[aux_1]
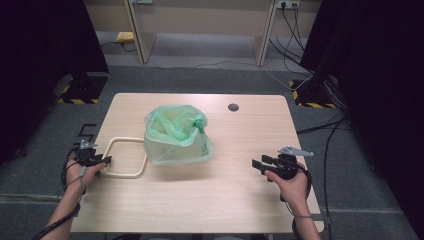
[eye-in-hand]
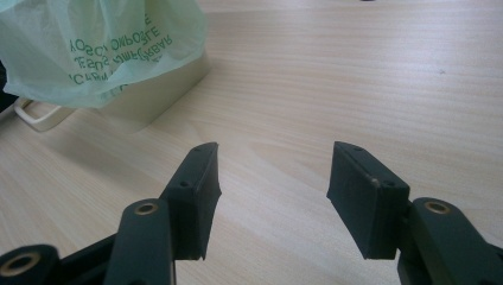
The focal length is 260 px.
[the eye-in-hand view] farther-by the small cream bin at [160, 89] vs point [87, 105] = 90 mm
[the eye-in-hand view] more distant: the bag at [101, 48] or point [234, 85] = point [234, 85]
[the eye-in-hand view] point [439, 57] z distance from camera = 216 mm
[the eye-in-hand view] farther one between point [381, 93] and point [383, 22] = point [383, 22]
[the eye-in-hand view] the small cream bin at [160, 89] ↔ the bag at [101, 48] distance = 86 mm
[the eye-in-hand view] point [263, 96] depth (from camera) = 257 mm
